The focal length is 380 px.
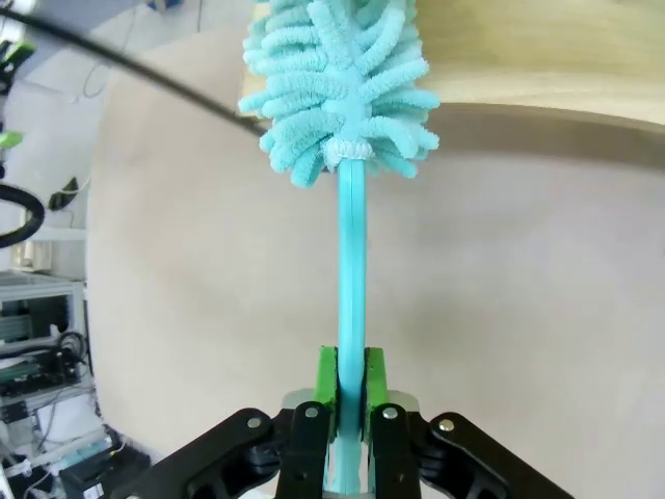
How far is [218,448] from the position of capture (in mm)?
86

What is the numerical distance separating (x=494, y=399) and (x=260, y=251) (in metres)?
0.287

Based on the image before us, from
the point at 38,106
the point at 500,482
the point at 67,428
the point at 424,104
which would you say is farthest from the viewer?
the point at 38,106

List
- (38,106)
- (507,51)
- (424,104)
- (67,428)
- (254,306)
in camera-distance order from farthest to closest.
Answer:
(38,106) > (67,428) > (254,306) > (507,51) > (424,104)

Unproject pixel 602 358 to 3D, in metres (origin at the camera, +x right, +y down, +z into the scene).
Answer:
(0.242, 0.085, 0.261)

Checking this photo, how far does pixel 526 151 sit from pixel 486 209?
6.3cm

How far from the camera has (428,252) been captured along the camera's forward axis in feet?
1.094

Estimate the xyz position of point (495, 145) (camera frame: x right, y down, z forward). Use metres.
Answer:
(0.150, -0.101, 0.299)

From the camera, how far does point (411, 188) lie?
337 mm

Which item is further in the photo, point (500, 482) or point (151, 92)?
point (151, 92)

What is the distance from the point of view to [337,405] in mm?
118

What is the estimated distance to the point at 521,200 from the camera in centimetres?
29.2

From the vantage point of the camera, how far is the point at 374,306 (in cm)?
36.1

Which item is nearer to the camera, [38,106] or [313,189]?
[313,189]

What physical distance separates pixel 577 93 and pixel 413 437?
0.164 m

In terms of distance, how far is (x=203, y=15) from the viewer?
1.659 meters

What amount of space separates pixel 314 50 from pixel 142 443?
0.687 metres

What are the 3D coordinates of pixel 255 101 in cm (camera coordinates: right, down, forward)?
(-2.5, -5.7, 12.7)

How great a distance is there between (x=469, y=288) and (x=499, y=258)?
38 mm

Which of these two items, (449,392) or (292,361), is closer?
(449,392)

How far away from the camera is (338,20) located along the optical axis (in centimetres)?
10.9

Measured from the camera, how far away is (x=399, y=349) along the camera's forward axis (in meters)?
0.351

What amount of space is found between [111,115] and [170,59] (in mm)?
165
